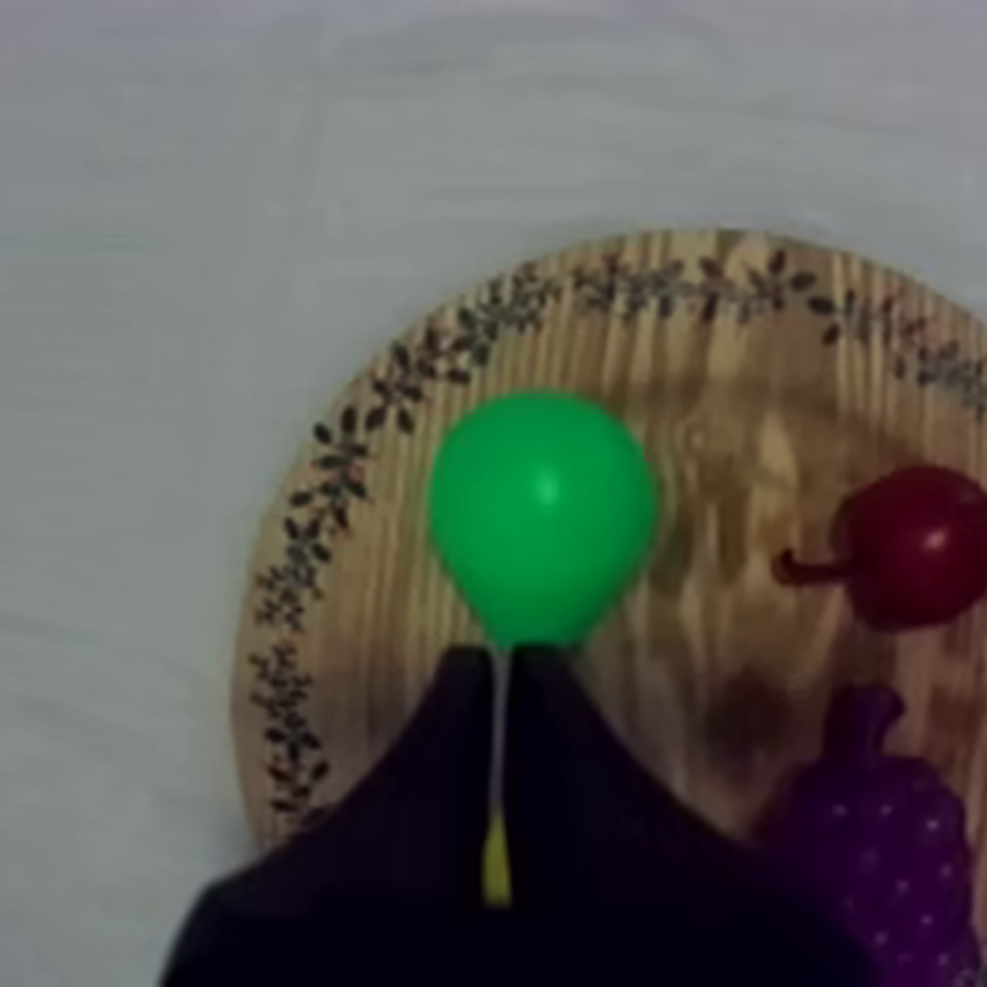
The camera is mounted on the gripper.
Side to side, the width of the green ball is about seven centimetres.
